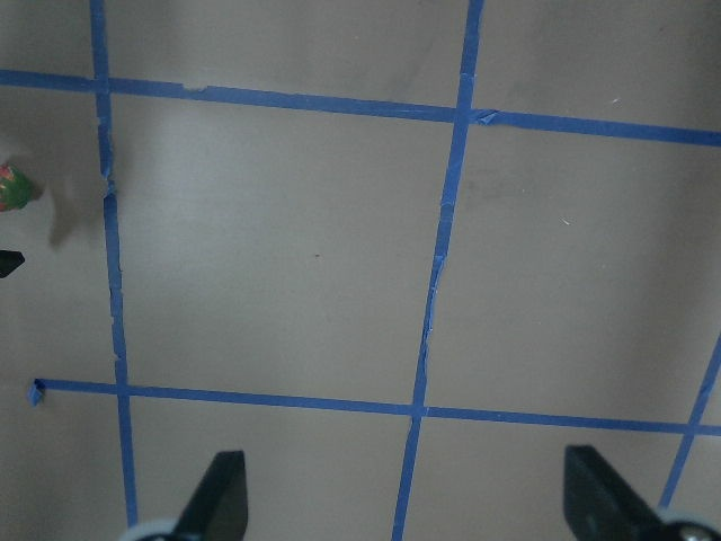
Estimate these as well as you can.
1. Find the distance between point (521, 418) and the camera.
43.8cm.
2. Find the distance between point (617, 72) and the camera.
34.6cm.
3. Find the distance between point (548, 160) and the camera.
36.6cm.
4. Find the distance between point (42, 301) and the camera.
39.9cm.
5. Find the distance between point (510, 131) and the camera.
35.9cm.
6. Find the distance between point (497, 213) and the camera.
37.9cm.
